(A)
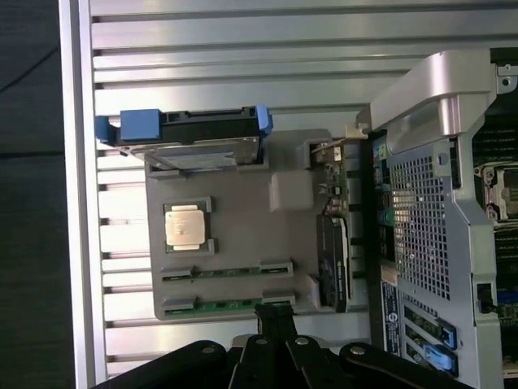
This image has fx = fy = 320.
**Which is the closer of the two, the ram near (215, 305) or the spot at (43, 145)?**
ram near (215, 305)

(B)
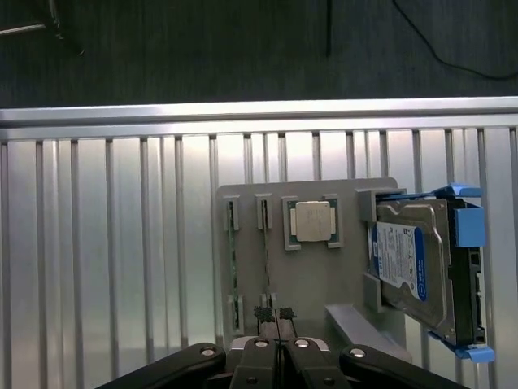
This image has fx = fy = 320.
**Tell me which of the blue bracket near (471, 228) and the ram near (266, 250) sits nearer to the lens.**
blue bracket

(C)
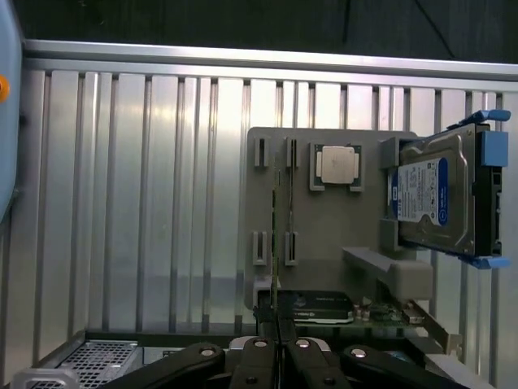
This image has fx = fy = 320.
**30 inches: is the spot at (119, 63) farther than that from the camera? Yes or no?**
no

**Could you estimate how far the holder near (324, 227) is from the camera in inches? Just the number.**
15.0

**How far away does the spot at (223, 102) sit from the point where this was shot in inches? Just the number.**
15.3

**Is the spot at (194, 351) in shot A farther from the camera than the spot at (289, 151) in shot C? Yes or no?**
no

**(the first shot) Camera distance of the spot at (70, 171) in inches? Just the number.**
14.7

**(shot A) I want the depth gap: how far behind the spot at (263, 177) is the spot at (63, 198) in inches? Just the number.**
33.6

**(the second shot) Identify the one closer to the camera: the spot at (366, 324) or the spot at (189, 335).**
spot at (366, 324)

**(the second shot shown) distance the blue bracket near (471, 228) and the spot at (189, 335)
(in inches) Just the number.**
11.8

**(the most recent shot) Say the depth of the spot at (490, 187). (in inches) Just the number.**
9.4

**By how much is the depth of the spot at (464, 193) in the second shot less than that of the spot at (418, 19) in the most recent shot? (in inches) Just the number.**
43.6

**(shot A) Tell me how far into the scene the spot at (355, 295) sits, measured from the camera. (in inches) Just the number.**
14.8

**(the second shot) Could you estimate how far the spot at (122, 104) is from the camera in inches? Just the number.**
48.0

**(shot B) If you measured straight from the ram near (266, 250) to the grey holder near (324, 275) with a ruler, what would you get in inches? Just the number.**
2.9

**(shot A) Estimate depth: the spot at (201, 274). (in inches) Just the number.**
14.0

